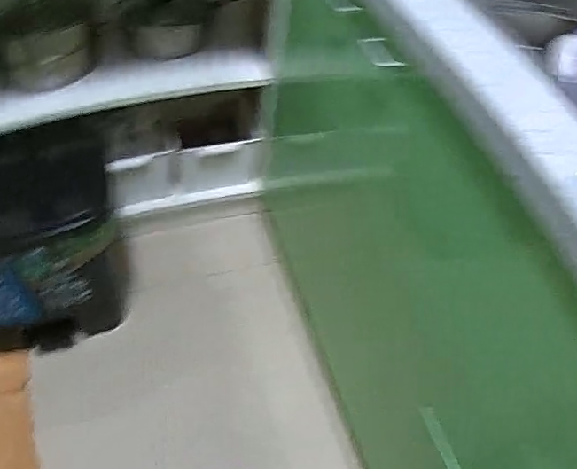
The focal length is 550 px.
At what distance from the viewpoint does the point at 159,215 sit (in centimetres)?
139.4

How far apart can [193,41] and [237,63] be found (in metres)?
0.12

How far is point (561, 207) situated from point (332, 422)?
839mm

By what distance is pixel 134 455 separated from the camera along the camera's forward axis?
3.325ft

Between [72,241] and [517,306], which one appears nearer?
[517,306]

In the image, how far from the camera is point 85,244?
3.220 ft

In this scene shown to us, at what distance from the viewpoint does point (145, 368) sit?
3.773ft

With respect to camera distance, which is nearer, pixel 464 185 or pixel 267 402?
pixel 464 185

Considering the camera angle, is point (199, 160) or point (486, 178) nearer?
point (486, 178)

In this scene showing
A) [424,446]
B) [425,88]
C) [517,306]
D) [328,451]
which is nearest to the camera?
[517,306]

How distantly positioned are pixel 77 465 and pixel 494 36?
40.97 inches

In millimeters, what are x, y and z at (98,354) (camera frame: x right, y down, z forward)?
(-436, 251, 1164)

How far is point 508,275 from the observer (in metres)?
0.45

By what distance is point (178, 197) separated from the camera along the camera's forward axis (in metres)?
1.38

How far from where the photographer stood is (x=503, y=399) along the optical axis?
48.6 cm

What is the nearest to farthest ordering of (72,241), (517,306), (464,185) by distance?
(517,306), (464,185), (72,241)

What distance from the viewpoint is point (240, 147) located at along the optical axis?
4.333 ft

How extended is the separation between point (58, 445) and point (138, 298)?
401 millimetres

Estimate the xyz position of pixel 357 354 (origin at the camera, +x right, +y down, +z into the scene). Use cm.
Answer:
(11.8, 20.5, 91.5)

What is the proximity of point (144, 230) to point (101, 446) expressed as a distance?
0.58 m

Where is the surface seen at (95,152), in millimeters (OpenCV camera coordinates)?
(-400, -180, 1071)

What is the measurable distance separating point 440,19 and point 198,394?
2.885ft

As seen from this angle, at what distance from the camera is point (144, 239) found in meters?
1.40
